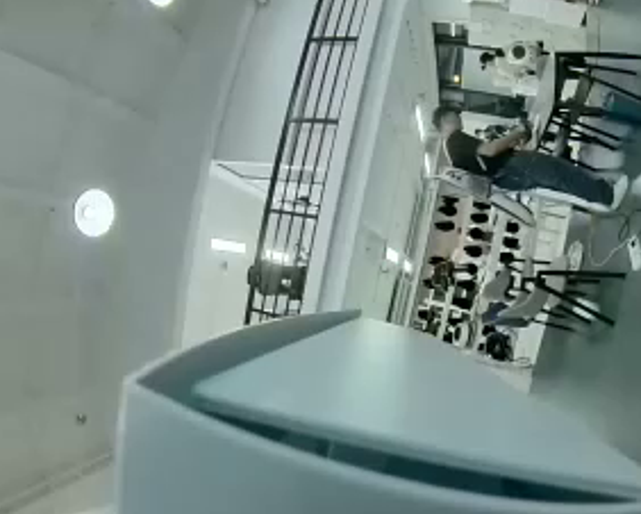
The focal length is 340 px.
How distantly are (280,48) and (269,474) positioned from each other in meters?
3.827

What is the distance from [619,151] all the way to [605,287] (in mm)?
685

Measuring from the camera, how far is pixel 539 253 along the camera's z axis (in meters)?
2.020

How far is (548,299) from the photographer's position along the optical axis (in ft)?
4.710

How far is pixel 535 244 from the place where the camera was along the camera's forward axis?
2003mm

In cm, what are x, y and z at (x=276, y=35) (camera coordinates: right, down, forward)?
(-45.7, -220.1, 324.1)

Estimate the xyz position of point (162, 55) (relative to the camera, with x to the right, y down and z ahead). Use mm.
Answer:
(-1306, -1699, 2657)

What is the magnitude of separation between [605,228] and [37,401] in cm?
374.6

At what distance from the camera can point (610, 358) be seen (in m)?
1.008

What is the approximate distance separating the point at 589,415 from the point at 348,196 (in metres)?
2.290

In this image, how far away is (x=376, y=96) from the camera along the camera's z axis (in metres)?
2.548

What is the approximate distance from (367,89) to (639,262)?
2.176m

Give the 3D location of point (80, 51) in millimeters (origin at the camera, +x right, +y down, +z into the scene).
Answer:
(-1573, -1410, 1959)

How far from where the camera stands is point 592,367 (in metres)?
1.107

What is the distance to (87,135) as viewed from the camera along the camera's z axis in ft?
7.321

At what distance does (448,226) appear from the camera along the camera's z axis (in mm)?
2502

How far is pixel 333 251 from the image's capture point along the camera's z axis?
9.526 ft

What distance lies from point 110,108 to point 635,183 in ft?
10.442
